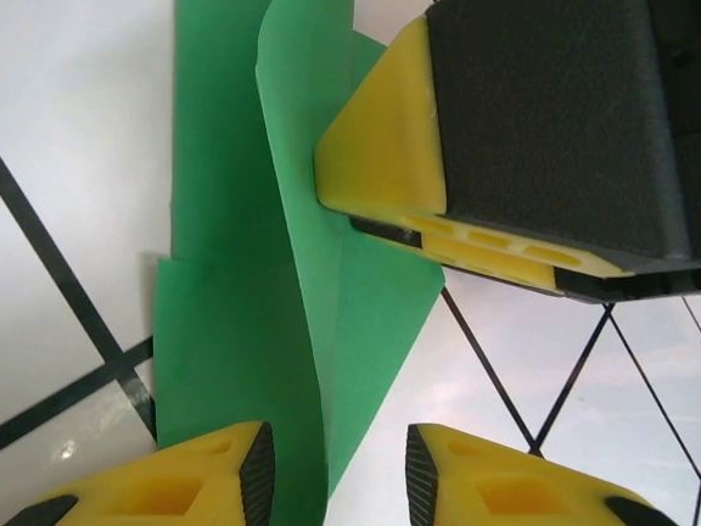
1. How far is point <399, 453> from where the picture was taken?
The depth is 13.2 centimeters.
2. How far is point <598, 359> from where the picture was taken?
The depth is 21.7 centimeters.
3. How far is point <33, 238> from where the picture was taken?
The depth is 9.3 centimeters.
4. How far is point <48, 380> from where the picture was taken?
The depth is 8.7 centimeters.
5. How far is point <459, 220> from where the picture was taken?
The depth is 8.2 centimeters.
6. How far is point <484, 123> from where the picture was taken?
The depth is 7.8 centimeters.
